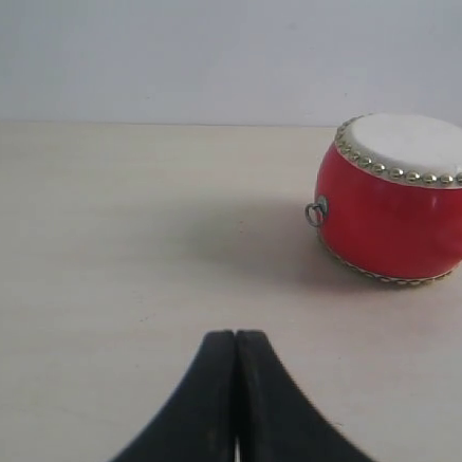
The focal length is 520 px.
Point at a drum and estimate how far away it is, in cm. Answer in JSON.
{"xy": [406, 200], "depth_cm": 37.5}
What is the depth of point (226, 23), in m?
0.613
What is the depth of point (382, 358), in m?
0.360
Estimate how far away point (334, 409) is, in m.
0.324
